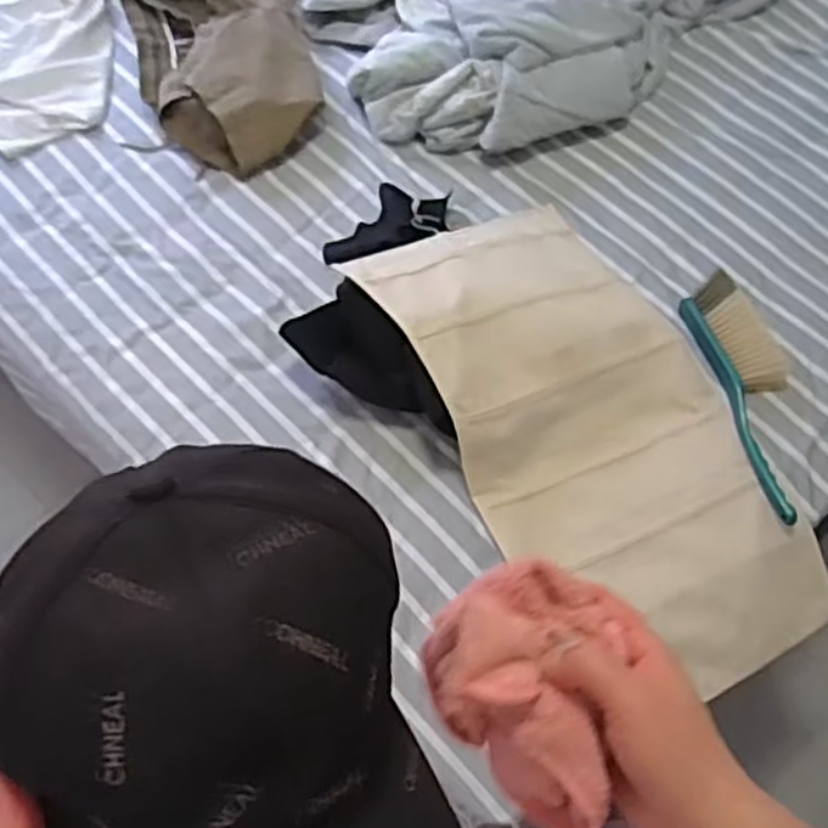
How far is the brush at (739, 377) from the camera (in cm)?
114.2
